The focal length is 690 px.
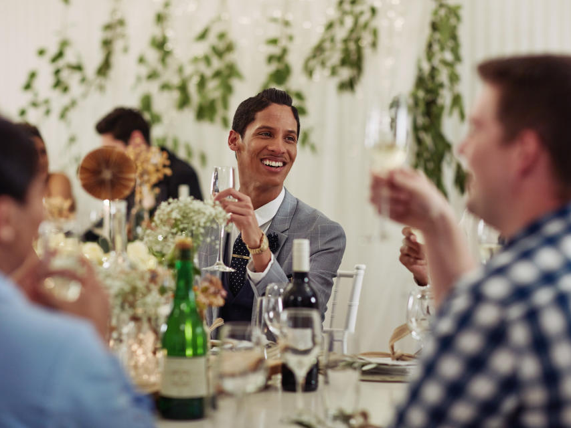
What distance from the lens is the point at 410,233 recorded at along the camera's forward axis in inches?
82.5

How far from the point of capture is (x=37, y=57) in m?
5.11

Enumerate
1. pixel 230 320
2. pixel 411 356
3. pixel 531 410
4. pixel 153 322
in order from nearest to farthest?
pixel 531 410 → pixel 153 322 → pixel 411 356 → pixel 230 320

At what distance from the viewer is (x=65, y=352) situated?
35.5 inches

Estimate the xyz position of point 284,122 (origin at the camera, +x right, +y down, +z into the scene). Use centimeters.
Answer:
(-1, -38, 287)

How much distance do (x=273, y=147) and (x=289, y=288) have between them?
3.73 feet

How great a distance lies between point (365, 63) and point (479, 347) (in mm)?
3608

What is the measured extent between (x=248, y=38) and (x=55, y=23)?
1522mm

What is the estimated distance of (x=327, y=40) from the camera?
4273mm

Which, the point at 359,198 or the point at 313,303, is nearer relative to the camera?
the point at 313,303

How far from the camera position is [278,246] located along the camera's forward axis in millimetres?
2692

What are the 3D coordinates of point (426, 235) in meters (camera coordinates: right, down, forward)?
(0.28, 0.04, 1.38)

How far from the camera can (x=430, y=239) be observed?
1382 millimetres

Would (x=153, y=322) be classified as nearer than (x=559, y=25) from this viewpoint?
Yes

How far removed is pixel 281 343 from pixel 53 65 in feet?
13.6

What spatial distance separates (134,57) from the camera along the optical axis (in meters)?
4.73

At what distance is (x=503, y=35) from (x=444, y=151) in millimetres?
808

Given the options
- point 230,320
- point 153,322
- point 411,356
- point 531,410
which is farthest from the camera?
point 230,320

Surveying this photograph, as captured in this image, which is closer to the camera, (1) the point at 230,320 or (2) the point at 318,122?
(1) the point at 230,320

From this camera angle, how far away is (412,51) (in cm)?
427

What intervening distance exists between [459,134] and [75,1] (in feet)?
9.23

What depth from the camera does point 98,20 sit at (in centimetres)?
483

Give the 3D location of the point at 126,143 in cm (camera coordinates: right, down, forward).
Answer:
(-96, -43, 421)
